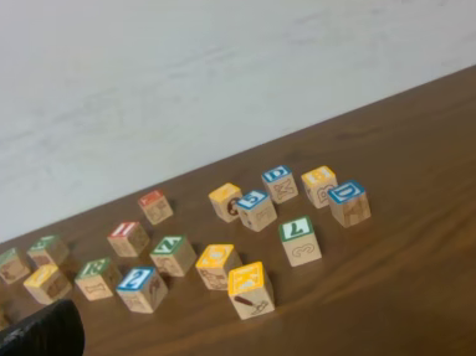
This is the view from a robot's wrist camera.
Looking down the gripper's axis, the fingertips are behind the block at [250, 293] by 185 mm.
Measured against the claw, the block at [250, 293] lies left.
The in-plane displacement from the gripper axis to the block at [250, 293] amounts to 23 mm left and 139 mm down.
